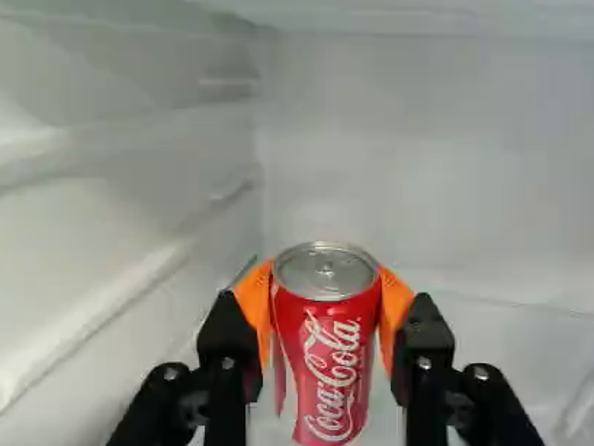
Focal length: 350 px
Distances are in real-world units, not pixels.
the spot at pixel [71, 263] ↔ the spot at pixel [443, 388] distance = 0.201 m.
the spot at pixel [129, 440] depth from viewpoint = 0.104 m.
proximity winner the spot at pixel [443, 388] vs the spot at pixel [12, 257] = The spot at pixel [443, 388].
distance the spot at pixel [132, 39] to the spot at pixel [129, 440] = 0.222 m.
